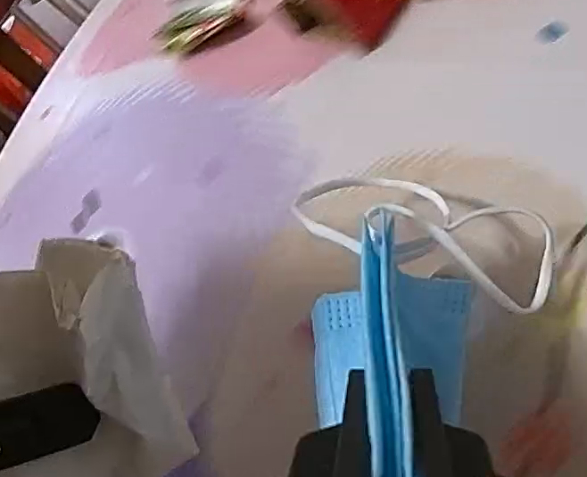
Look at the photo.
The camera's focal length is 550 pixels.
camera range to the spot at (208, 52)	33.1 cm
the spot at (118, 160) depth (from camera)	32.6 cm
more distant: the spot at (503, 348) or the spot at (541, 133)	the spot at (541, 133)
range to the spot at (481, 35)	22.6 cm
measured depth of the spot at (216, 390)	21.4 cm
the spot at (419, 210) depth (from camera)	20.2 cm
